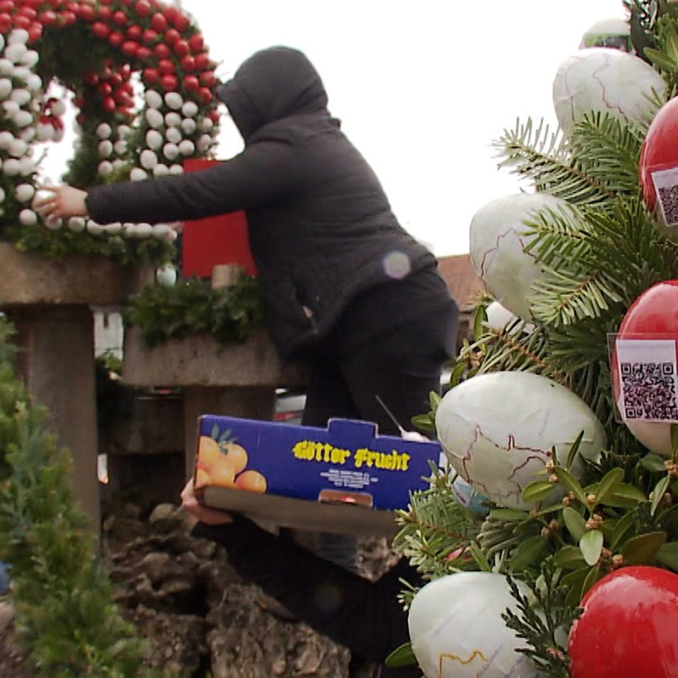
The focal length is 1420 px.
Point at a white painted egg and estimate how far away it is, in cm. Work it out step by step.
Location: (513, 431)
Edge pixels: (437, 436), (601, 427)
Apparent span = √((601 - 437)² + (436 - 427)²) = 164 px
Actual span ≈ 6.0 cm
Distance from the camera = focal length · actual span / apparent span = 1420 · 6.0 / 164 = 52.0 cm
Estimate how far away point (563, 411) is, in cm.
51.8
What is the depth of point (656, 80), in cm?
56.8
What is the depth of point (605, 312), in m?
0.52
